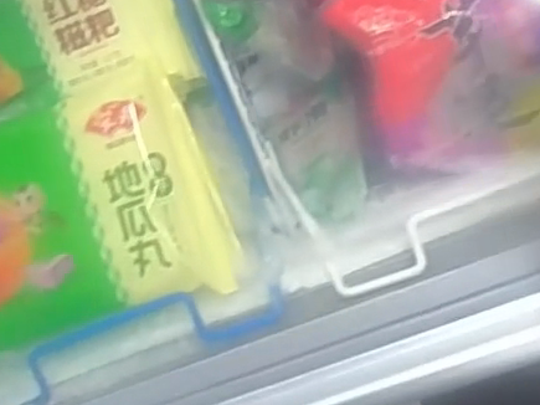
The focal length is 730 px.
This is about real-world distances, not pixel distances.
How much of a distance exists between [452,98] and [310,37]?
16.1cm

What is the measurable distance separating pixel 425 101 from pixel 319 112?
0.540 ft

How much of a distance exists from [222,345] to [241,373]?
0.022 m

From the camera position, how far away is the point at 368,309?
51.2cm

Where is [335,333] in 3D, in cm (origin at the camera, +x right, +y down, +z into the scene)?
(4.3, 8.7, 51.2)

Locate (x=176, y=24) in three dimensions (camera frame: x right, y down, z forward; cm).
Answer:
(-7.5, -14.4, 58.0)

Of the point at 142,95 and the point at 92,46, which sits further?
the point at 92,46

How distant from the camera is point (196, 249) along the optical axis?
517 millimetres

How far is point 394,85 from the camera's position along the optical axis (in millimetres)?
558

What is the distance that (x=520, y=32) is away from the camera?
534mm

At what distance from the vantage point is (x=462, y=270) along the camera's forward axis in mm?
508

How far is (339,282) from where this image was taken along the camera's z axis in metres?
0.510

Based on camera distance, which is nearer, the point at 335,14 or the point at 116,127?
the point at 116,127

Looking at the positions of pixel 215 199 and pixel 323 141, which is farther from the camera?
pixel 323 141

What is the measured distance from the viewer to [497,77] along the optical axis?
54.8cm

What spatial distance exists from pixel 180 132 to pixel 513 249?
23.4 cm

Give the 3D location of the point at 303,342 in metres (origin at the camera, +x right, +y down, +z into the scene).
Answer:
(0.021, 0.094, 0.512)

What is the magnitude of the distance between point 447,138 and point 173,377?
0.896 feet

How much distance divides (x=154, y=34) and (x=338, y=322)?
25.5cm

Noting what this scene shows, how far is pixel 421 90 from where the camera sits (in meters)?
0.560

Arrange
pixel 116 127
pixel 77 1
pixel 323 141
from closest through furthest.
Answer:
pixel 116 127 < pixel 77 1 < pixel 323 141

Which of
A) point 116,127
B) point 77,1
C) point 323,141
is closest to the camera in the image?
point 116,127

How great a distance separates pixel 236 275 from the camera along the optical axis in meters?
0.543
